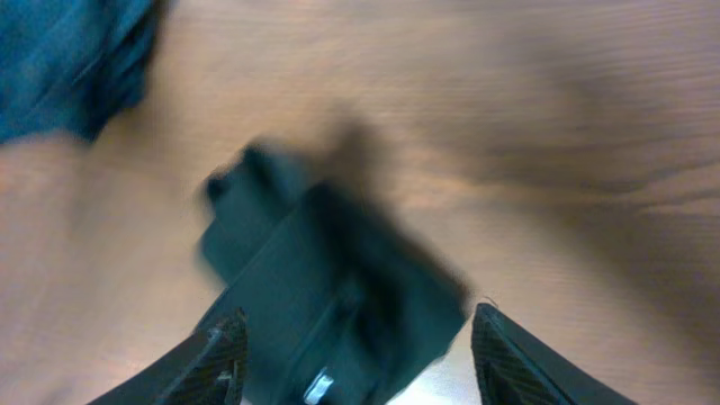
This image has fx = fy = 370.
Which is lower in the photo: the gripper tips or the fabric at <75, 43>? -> the gripper tips
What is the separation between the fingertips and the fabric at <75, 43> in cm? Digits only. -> 44.0
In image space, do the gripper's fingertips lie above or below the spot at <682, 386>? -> above
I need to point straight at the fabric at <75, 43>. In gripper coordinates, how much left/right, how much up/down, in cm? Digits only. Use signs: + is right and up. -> (-28.8, 6.4)
